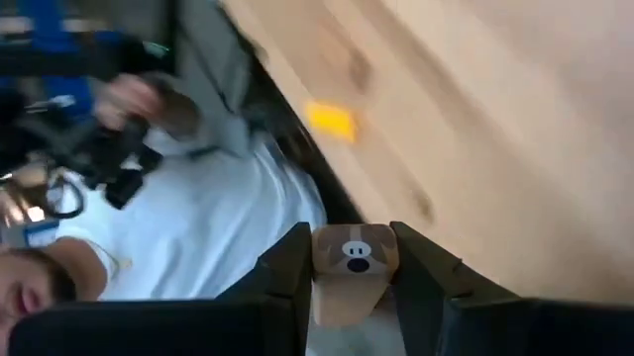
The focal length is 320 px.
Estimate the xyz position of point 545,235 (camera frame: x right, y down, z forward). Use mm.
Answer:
(162, 40, 227)

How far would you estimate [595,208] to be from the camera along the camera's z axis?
0.653ft

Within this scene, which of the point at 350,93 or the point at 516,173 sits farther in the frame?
the point at 350,93

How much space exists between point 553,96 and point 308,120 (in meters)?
0.267

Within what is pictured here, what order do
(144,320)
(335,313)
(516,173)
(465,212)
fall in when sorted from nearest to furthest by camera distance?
(144,320) → (335,313) → (516,173) → (465,212)

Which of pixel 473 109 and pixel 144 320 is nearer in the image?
pixel 144 320

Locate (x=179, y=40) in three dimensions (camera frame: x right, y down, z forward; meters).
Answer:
(-0.302, -0.304, 0.690)

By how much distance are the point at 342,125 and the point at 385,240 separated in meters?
0.266

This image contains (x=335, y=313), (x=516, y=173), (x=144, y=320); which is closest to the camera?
(x=144, y=320)

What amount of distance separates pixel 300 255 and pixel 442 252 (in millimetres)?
35

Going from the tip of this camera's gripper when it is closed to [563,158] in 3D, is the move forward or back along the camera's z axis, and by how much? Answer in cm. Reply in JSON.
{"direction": "forward", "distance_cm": 9.7}

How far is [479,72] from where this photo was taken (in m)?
0.232

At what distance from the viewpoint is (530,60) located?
0.205 metres

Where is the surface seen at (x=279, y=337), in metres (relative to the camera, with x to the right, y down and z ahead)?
(-0.006, 0.023, 0.045)

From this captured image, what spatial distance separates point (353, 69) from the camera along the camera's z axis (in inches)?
12.93

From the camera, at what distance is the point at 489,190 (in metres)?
0.250

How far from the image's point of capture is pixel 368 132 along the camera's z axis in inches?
13.24

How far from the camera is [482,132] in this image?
24.2cm

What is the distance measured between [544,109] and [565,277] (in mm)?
120

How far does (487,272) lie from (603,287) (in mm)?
77

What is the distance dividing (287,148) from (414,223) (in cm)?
17.4

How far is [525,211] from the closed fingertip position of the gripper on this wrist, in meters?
0.188

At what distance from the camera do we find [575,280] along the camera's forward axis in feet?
0.721

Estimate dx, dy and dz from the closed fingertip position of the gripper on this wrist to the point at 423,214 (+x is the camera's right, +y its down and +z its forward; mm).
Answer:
(90, 15, 199)

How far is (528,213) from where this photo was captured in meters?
0.232

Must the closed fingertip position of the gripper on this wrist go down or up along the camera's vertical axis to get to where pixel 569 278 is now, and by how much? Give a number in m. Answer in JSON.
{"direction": "down", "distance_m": 0.051}

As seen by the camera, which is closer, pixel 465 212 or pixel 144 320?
pixel 144 320
